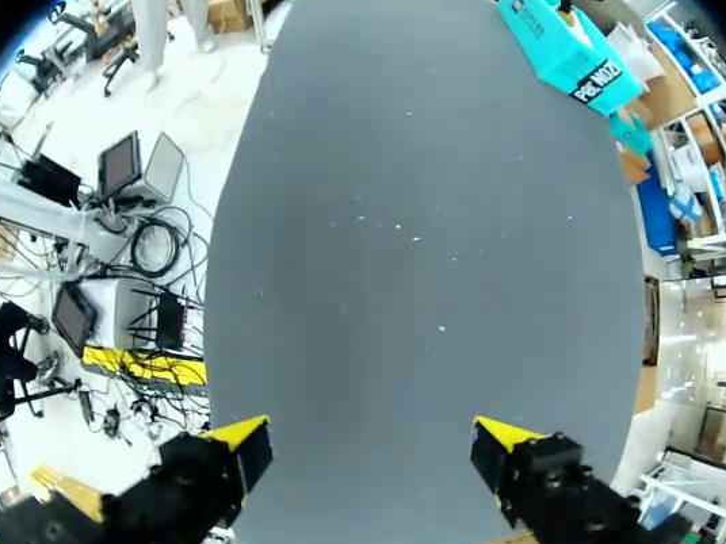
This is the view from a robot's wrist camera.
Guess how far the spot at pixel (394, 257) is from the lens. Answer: 11.4 inches
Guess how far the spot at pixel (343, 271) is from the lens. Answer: 11.1 inches
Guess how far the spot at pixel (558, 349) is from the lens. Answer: 11.7 inches
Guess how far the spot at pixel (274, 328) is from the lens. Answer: 10.5 inches
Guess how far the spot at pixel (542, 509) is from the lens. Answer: 1.8 inches
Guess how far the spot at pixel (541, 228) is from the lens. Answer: 12.6 inches
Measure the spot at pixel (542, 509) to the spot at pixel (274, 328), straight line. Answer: 10.3 inches
